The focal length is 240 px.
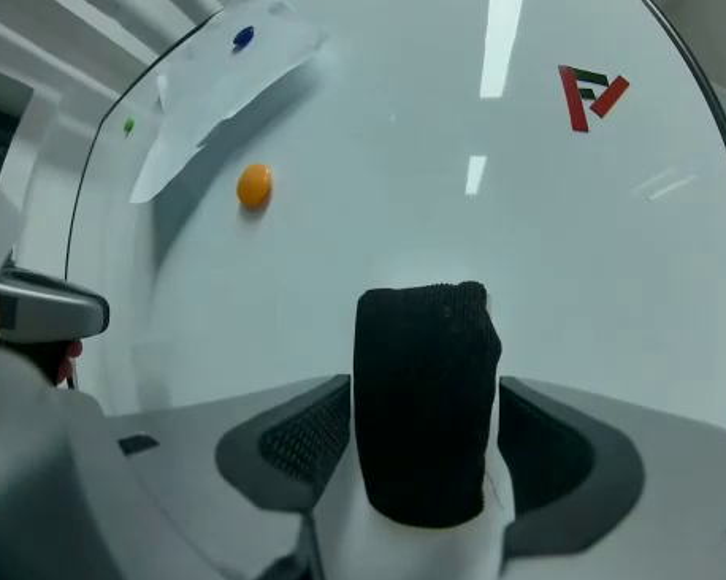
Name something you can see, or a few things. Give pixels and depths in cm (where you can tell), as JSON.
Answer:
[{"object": "black-felted eraser", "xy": [422, 387]}, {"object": "whiteboard", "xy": [541, 244], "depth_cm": 9.5}]

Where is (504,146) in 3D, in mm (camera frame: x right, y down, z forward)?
(74, -77, 100)

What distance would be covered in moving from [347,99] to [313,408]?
0.178 metres

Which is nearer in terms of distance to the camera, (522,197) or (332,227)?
(522,197)

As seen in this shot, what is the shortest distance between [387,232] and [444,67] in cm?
12.0

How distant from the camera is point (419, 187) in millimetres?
117

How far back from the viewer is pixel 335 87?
13.9 cm

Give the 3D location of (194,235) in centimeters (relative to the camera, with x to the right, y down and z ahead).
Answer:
(-14.2, -4.1, 18.5)

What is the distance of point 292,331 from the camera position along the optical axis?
0.145 metres

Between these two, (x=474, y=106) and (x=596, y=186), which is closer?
(x=596, y=186)

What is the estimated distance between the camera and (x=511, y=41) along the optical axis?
92 millimetres

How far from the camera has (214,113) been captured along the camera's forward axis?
0.173 m

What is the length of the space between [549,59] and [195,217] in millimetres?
295

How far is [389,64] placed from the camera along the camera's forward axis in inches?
4.90

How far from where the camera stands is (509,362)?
101 mm

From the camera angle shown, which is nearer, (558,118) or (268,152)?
(558,118)

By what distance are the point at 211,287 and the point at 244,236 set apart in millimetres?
48

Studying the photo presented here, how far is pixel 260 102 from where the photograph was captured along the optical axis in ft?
0.488
